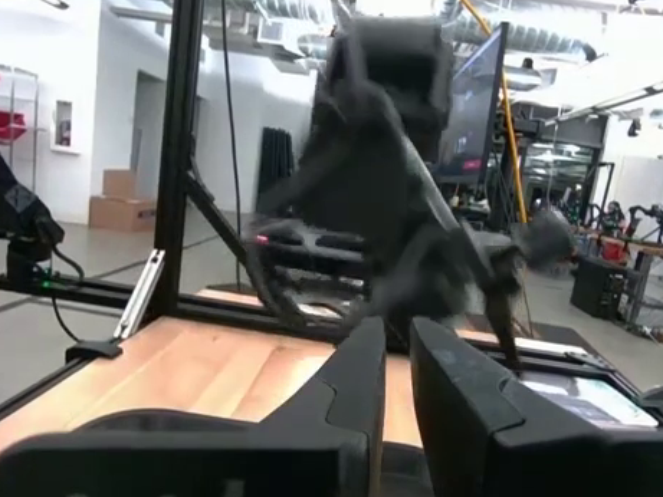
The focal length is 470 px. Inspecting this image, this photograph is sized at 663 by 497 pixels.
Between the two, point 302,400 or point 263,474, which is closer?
point 263,474

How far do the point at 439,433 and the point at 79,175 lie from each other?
5565mm

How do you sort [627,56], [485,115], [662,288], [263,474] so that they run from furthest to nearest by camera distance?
[627,56] > [662,288] > [485,115] > [263,474]

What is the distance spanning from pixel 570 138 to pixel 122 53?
4817mm

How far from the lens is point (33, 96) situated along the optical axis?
4786mm

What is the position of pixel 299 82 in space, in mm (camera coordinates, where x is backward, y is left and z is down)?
(-4851, 315, -1715)

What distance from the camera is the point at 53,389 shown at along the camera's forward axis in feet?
1.625

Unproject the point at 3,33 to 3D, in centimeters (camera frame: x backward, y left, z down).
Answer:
(-469.8, 316.7, -208.4)

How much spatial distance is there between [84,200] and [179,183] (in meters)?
4.875

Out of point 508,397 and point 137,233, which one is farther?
point 137,233

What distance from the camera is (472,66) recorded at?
1247 mm

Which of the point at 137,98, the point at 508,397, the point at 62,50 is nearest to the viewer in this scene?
the point at 508,397

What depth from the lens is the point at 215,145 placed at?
476.0 centimetres

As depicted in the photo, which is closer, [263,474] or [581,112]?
[263,474]

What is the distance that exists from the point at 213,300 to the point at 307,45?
4.561 meters

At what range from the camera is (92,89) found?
15.884ft

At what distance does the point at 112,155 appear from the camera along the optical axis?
5.181 m

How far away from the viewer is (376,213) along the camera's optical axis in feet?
0.792

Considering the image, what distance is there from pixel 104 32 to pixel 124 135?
1.040 meters

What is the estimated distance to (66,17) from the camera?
15.534 ft

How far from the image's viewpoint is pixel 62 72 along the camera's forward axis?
15.725 ft

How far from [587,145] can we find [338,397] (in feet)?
17.635

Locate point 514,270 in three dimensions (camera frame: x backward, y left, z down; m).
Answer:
(-0.296, -0.119, 0.015)
